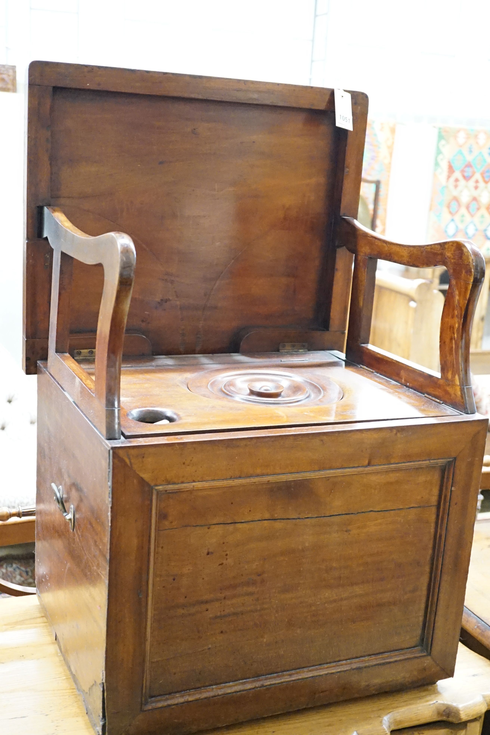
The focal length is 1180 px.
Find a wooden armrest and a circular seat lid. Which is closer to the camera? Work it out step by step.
Wooden armrest: at (109, 317), depth ≈ 168.2 cm
Circular seat lid: at (264, 387), depth ≈ 200.1 cm
Compare the depths: 168.2 < 200.1
Answer: wooden armrest
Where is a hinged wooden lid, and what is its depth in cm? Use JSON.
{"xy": [192, 203], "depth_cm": 216.9}
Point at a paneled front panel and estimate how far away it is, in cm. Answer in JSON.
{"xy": [291, 575], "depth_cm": 185.1}
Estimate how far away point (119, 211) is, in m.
2.117
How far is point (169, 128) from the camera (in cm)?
211.6
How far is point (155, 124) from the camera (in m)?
2.102
